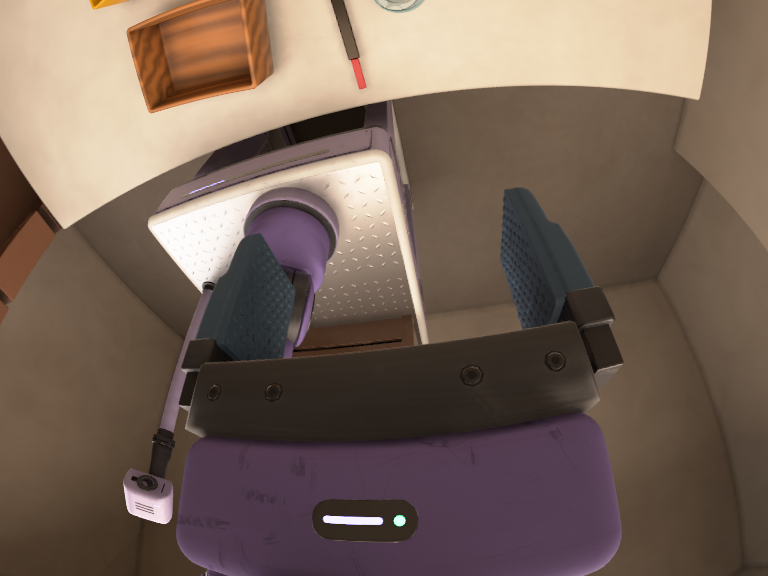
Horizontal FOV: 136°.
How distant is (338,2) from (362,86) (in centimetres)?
19.3

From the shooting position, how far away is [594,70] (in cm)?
51.4

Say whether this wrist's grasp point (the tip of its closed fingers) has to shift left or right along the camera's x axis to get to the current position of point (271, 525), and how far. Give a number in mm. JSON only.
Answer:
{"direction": "left", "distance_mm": 22}

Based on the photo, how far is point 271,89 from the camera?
58.5 centimetres

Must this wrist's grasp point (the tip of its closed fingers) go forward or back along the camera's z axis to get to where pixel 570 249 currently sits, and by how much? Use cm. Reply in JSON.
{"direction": "back", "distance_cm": 4.6}

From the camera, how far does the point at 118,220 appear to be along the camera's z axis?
1678mm

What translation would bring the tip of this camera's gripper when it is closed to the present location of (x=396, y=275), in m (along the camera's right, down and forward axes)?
(0.028, -0.011, 0.613)

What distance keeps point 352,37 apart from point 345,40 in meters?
0.015

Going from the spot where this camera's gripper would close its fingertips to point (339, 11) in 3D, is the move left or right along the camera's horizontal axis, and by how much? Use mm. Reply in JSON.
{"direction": "left", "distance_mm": 86}

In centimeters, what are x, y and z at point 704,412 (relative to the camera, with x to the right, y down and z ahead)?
(232.3, 90.2, 139.6)

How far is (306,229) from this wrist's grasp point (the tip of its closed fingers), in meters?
0.431

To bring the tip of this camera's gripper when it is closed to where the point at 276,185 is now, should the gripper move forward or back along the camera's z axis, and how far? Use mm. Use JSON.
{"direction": "forward", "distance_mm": 421}

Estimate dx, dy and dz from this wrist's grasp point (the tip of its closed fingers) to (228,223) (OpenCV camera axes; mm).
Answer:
(-324, -117, 483)

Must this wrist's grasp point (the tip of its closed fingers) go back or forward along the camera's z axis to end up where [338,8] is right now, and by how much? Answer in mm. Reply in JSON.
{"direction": "forward", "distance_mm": 321}

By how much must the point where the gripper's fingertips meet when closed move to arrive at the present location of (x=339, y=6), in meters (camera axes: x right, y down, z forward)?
(-0.085, -0.516, 0.317)

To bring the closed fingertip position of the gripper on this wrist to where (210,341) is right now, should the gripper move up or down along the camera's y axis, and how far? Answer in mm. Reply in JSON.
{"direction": "down", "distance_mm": 34}

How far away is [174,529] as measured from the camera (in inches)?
64.91

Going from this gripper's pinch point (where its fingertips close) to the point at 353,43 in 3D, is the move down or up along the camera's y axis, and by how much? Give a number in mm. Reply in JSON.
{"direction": "up", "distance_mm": 463}

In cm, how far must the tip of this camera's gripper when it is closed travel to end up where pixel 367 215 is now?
49.6

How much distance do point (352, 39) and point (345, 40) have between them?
0.014m
